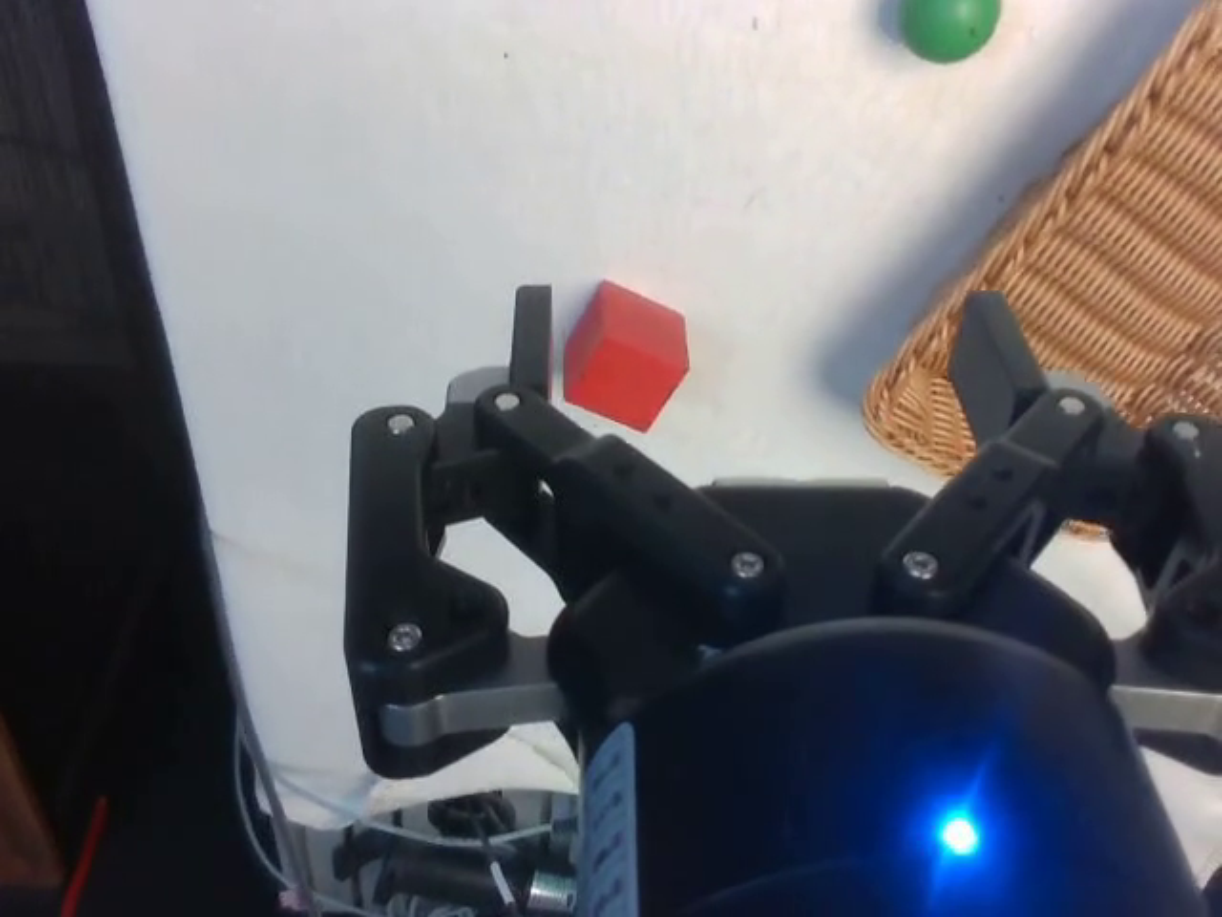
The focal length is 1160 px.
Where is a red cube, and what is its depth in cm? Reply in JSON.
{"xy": [625, 352], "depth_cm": 58.2}
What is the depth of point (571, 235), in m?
0.596
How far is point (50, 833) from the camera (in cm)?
102.5
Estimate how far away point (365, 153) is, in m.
0.565
